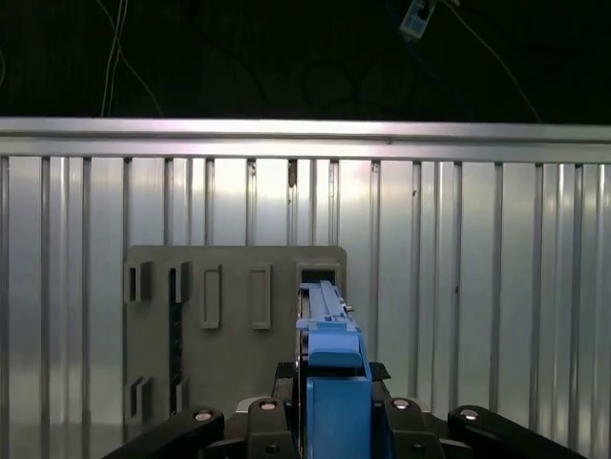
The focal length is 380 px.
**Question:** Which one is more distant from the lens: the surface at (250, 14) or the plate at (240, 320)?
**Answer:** surface at (250, 14)

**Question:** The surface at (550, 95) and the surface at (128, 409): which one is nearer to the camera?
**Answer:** surface at (128, 409)

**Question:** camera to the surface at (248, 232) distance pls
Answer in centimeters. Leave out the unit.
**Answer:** 36.8

